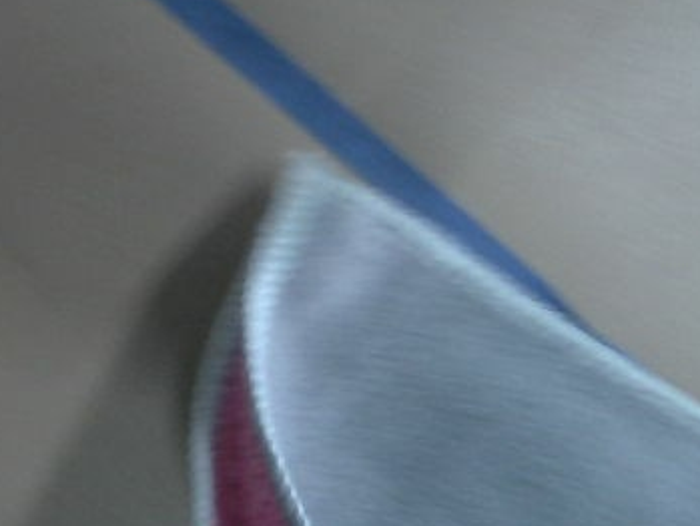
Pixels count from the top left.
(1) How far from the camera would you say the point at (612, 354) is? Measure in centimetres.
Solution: It's roughly 22.7 centimetres from the lens.
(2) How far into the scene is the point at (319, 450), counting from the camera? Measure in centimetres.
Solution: Maybe 21.1 centimetres.
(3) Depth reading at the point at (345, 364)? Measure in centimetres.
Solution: 21.2 centimetres from the camera.
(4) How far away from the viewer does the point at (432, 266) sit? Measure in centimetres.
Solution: It's about 21.5 centimetres away.
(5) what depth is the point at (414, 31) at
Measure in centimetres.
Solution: The depth is 21.1 centimetres.
